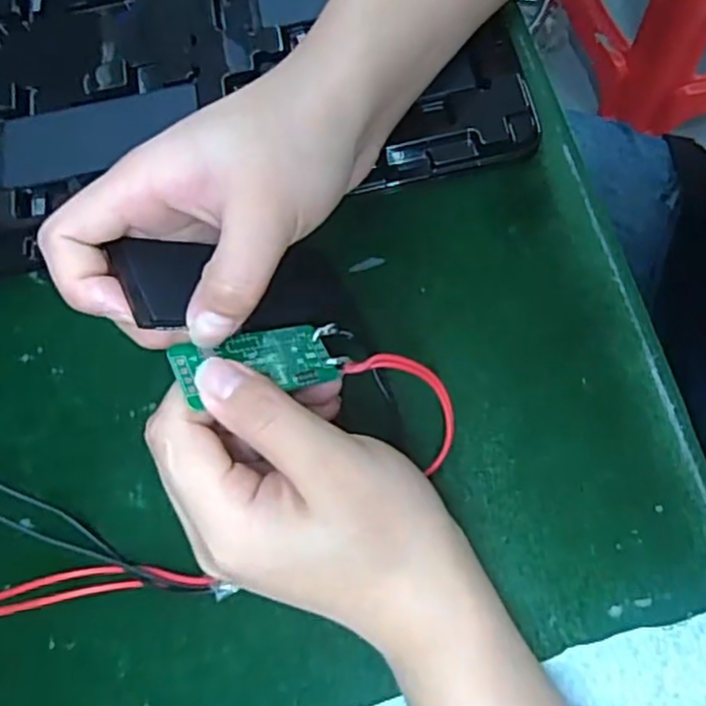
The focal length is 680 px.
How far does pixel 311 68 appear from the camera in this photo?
0.707 ft

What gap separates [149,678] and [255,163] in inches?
7.57

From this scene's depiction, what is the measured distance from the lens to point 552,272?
0.283 metres

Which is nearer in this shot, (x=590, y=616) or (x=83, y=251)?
(x=83, y=251)

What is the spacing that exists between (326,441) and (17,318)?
0.587 feet

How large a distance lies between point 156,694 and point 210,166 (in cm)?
19.2

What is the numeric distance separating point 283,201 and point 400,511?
0.102 metres

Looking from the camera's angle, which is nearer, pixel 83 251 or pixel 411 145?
pixel 83 251

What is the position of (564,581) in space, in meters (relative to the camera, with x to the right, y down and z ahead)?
(0.078, 0.082, 0.257)

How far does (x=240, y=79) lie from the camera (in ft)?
1.012

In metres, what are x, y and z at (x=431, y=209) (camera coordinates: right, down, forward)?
(0.036, -0.065, 0.297)

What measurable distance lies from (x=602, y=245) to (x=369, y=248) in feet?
0.334

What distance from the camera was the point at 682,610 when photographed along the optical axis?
0.250m

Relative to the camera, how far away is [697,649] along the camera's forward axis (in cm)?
24.6

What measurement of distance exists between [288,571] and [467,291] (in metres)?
0.137

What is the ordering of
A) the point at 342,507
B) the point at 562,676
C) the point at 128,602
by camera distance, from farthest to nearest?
1. the point at 128,602
2. the point at 562,676
3. the point at 342,507

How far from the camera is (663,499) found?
25.8 cm

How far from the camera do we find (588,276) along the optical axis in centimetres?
28.1

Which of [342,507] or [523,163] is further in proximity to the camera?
[523,163]

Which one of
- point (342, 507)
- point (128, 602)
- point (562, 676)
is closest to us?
point (342, 507)

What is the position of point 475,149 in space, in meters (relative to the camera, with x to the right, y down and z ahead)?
(0.054, -0.090, 0.287)

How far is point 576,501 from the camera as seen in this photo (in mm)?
263

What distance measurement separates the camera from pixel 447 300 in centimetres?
28.8
